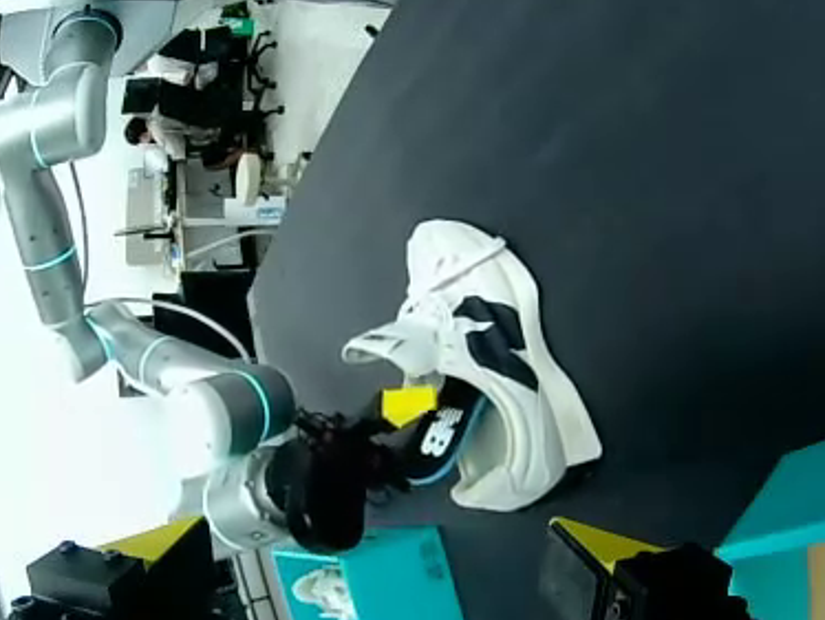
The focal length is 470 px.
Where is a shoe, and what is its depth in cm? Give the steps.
Position in the image: (468, 316)
Edge pixels: (409, 281), (563, 475)
Apparent span = sqrt((563 - 409)^2 + (475 - 281)^2) = 248 px
Actual span ≈ 21.2 cm
Distance from the camera = focal length * actual span / apparent span = 470 * 21.2 / 248 = 40.2 cm
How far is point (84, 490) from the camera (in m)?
2.68
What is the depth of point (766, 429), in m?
0.22
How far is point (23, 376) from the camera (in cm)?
269.9
